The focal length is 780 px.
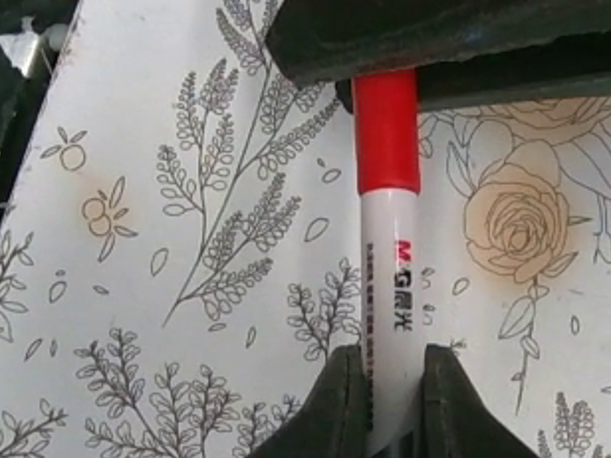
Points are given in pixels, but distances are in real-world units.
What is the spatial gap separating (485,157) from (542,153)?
0.047 feet

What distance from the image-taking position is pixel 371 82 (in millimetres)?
137

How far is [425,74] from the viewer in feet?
0.460

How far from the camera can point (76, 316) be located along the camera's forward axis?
7.28 inches

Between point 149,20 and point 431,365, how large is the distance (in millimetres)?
112

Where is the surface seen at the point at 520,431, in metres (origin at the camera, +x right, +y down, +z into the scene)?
(0.052, 0.049, 0.181)

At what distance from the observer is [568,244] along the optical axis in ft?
0.603

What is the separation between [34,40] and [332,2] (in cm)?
9.0

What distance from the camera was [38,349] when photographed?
0.605 ft

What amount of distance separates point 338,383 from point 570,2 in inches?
2.45

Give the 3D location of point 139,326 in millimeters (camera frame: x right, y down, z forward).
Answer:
(-38, 23, 185)

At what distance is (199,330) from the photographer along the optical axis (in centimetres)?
18.4

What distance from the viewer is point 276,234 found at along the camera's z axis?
0.185m

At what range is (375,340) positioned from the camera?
12.4cm

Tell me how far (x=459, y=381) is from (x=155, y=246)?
3.64 inches

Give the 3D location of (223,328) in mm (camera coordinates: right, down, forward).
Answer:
(-19, 23, 184)

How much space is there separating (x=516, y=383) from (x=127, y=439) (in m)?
0.092

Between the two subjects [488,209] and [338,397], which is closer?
[338,397]

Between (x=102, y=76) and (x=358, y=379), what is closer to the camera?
(x=358, y=379)

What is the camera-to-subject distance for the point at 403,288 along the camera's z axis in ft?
0.410
